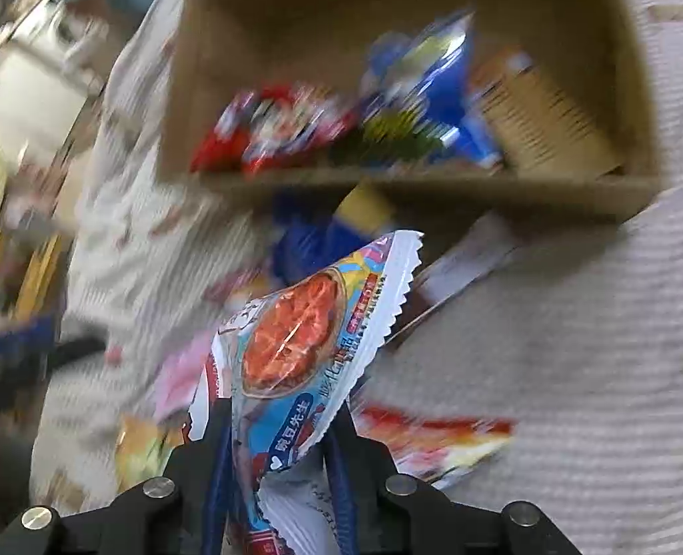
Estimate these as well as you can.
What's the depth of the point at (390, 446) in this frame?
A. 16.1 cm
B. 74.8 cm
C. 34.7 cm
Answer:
A.
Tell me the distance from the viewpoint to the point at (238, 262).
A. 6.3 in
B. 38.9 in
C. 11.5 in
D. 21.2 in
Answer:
C.
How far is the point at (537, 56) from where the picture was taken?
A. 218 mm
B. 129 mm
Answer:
A.
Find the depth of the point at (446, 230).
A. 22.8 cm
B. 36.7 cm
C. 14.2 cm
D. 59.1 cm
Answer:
A.
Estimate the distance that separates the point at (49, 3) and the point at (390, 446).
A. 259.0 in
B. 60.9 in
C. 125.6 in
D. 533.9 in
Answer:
C.
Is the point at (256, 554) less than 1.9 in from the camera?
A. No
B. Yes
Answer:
A.
